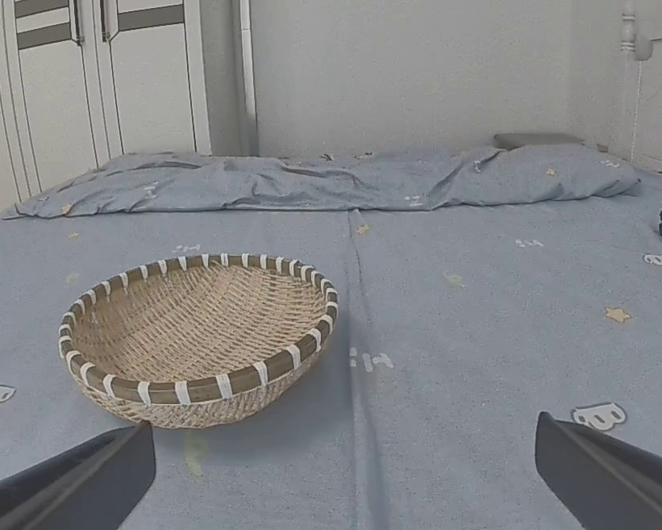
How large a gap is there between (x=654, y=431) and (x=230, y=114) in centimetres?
169.9

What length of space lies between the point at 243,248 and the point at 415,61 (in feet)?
4.774

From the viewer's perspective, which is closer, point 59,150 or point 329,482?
point 329,482

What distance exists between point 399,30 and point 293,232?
1.388m

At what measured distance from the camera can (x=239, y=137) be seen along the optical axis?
5.904ft

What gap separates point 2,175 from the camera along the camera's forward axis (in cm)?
141.9

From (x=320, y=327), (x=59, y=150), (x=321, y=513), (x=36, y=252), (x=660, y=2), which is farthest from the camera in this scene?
(x=59, y=150)

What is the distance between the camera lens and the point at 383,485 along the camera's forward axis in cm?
29.6

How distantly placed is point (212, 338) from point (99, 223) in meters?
0.587

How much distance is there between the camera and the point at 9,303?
55.2 centimetres

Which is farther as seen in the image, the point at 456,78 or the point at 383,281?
the point at 456,78

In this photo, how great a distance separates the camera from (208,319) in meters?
0.504

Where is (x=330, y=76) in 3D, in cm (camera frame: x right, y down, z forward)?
(-0.8, -85.1, 176.7)

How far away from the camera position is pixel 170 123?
135.7 centimetres

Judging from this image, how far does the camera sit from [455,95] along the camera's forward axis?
1798 mm

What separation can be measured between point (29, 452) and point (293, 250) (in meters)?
0.485

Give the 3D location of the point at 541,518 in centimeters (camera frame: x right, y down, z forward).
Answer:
(14.6, 18.4, 25.4)

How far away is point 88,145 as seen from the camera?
1381 millimetres

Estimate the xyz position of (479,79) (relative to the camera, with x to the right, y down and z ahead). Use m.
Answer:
(0.697, -0.862, 1.764)

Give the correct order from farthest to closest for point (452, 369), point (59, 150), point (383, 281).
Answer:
point (59, 150)
point (383, 281)
point (452, 369)

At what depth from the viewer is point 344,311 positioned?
0.516m

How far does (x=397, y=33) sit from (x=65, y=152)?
1.481 meters

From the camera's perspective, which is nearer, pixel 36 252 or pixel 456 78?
pixel 36 252
